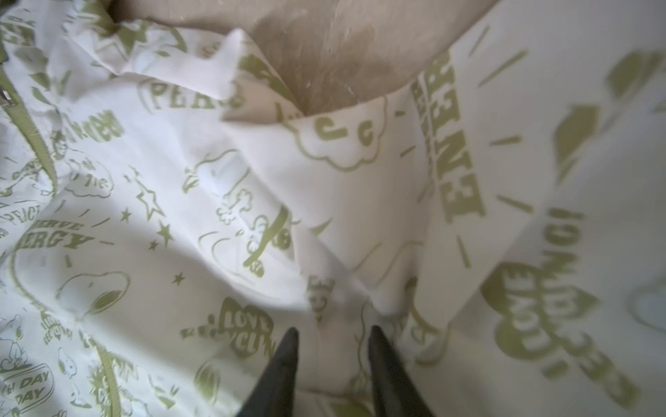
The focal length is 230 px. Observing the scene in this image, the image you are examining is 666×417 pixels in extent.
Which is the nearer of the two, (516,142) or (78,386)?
(516,142)

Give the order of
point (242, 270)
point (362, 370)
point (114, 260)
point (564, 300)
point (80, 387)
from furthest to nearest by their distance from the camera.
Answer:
point (80, 387), point (114, 260), point (242, 270), point (362, 370), point (564, 300)

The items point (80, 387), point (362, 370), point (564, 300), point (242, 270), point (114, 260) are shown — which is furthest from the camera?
point (80, 387)

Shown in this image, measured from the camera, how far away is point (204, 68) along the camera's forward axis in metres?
0.10

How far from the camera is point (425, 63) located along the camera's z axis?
88mm

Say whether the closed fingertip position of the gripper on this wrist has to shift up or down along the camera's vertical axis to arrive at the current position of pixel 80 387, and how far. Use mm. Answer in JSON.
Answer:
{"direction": "down", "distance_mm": 95}

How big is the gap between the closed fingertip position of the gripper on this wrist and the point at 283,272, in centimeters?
3.5

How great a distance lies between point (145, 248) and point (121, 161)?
1.99 inches

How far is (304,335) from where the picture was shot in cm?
10.7

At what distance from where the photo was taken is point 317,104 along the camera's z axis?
0.10m

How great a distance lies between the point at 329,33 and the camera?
0.319 ft

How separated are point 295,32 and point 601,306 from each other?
0.465ft

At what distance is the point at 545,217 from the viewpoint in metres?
0.07

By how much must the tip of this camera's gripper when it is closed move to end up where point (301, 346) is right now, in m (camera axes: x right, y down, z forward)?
(-0.014, 0.008, 0.011)

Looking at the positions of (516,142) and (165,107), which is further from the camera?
(165,107)

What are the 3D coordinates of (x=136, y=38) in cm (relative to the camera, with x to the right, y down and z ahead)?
(-10.1, -8.2, 12.1)

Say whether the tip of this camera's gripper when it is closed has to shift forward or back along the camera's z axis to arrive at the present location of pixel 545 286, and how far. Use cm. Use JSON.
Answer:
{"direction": "back", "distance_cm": 1.9}

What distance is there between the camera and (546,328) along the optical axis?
77mm

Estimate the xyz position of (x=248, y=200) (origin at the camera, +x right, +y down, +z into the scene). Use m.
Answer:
(-0.038, -0.003, 0.107)

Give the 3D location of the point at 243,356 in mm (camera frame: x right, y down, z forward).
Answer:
(-45, 70, 119)

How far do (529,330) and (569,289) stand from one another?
17 millimetres

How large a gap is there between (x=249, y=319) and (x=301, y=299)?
3.5cm

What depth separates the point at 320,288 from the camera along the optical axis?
0.339 feet

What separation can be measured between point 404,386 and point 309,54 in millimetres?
118

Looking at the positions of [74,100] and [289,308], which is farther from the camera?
[74,100]

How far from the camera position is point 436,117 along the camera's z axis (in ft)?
0.29

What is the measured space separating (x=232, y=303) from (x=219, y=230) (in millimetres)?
37
